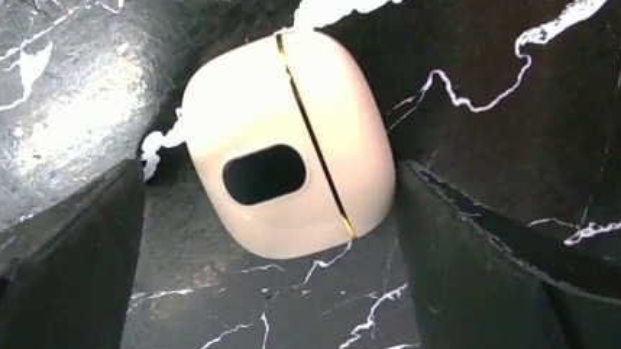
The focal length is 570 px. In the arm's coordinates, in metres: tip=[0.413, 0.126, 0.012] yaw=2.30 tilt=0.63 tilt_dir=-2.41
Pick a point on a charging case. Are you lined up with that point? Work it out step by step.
Charging case: at (285, 136)
Spot straight below the gripper: (263, 169)
Gap right in the image ~ 0.005 m
Gap up in the image ~ 0.016 m
Image right, in the arm's axes = (cos(yaw), sin(yaw)) = (cos(2.30), sin(2.30)) = (-0.666, 0.746)
Image up, in the arm's axes = (-sin(yaw), cos(yaw)) = (-0.746, -0.666)
Move = gap right * image right + gap up * image up = 0.005 * (-0.666, 0.746) + 0.016 * (-0.746, -0.666) = (-0.015, -0.007) m
Goal = tip + move = (0.413, 0.126) + (-0.015, -0.007) = (0.398, 0.119) m
Length of the move = sqrt((-0.015)**2 + (-0.007)**2) = 0.017 m
Lined up (within 0.02 m)? 0.017 < 0.02, so yes
